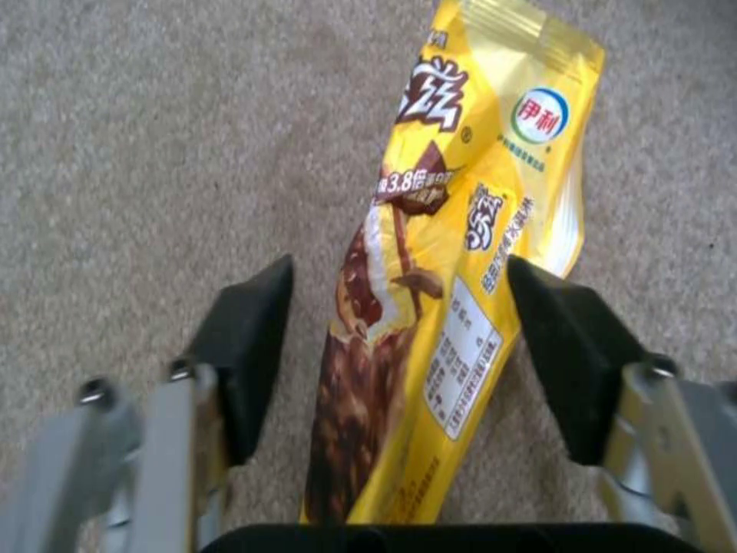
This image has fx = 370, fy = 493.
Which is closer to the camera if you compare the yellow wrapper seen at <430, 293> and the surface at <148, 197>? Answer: The yellow wrapper seen at <430, 293>.
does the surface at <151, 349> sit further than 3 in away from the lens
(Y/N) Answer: Y.
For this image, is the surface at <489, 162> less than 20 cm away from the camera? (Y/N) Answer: Y.
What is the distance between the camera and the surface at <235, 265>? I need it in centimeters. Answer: 15 cm.
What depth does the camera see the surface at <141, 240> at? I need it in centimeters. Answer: 15 cm.
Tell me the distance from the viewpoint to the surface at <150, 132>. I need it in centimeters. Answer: 16 cm.
